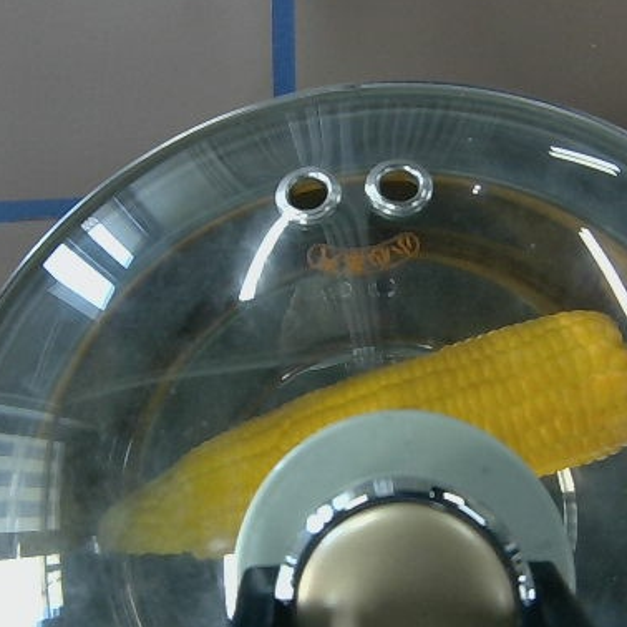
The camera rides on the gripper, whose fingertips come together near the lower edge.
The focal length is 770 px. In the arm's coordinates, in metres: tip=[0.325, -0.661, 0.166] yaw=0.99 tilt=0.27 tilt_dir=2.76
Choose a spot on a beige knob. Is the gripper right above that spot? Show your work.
Beige knob: at (402, 596)
Where the gripper would land: (398, 606)
Error right in the picture ≈ 0.001 m
Error up in the picture ≈ 0.006 m
Picture right, in the arm's axes = (cos(yaw), sin(yaw)) = (cos(0.99), sin(0.99)) = (0.549, 0.836)
Picture up, in the arm's axes = (-sin(yaw), cos(yaw)) = (-0.836, 0.549)
Move = error right × picture right + error up × picture up = 0.001 × (0.549, 0.836) + 0.006 × (-0.836, 0.549) = (-0.004, 0.004) m
Goal = tip + move = (0.325, -0.661) + (-0.004, 0.004) = (0.321, -0.657) m
Length of the move = √((-0.004)² + 0.004²) = 0.006 m
Lined up (within 0.02 m)? 0.006 < 0.02, so yes
